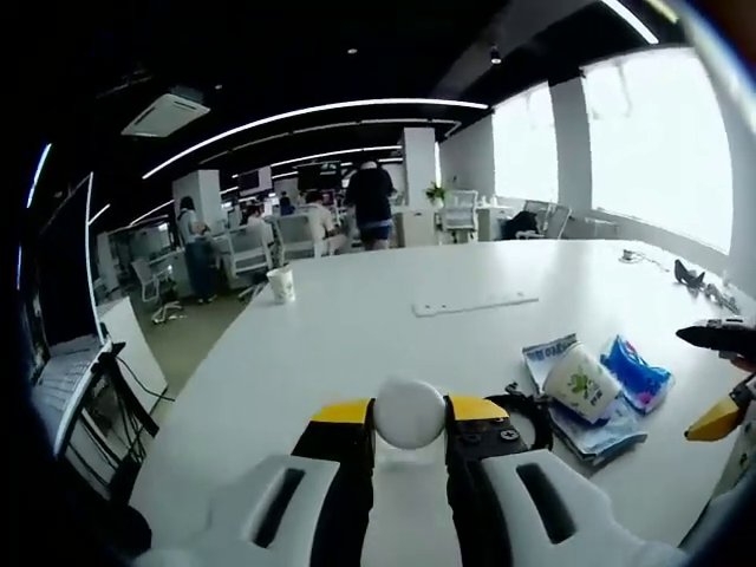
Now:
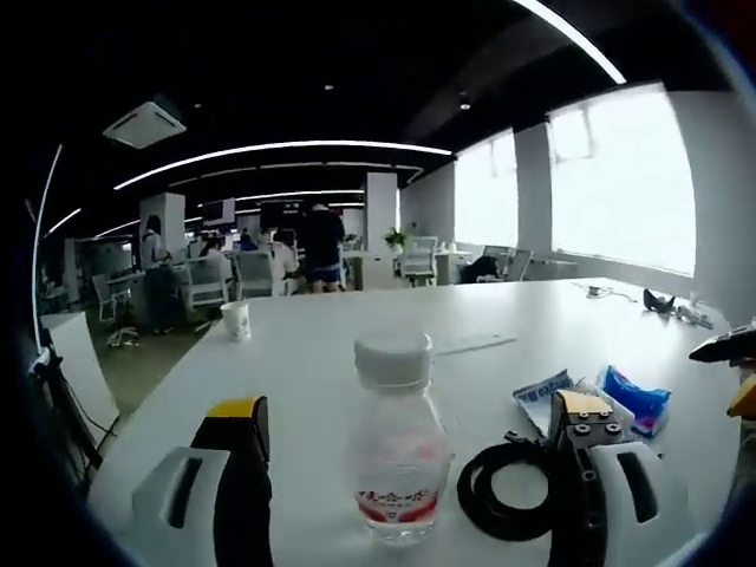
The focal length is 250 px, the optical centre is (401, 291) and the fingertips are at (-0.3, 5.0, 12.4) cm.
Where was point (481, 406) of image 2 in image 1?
[493, 358]
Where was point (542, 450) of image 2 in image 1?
[535, 406]
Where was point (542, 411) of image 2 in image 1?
[543, 370]
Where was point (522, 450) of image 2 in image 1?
[517, 402]
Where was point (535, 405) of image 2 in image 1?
[539, 364]
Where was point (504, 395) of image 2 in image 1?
[516, 350]
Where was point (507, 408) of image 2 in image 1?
[515, 362]
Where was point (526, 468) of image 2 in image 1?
[519, 418]
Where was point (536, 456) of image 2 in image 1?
[529, 409]
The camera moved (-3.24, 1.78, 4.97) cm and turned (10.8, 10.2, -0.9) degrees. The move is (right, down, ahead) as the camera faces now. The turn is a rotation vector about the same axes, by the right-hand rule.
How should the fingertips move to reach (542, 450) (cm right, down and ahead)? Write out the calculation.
In image 1: (535, 406)
Lens distortion: too large to triangulate
Depth ≈ 18.7 cm
Right of the camera ≈ 14.5 cm
Down from the camera ≈ 16.3 cm
From the fingertips = (right, down, depth) − fingertips = (14.5, 16.3, 18.7) − (-0.3, 5.0, 12.4) = (14.8, 11.3, 6.3) cm
Is that point where the fingertips would close? no
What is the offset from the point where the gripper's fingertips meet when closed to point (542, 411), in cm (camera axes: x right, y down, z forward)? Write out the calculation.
In image 1: (543, 370)
Lens distortion: too large to triangulate
Depth ≈ 26.3 cm
Right of the camera ≈ 18.6 cm
Down from the camera ≈ 15.8 cm
From the fingertips = (right, down, depth) − fingertips = (18.6, 15.8, 26.3) − (-0.3, 5.0, 12.4) = (18.9, 10.8, 13.9) cm
Is that point where the fingertips would close? no
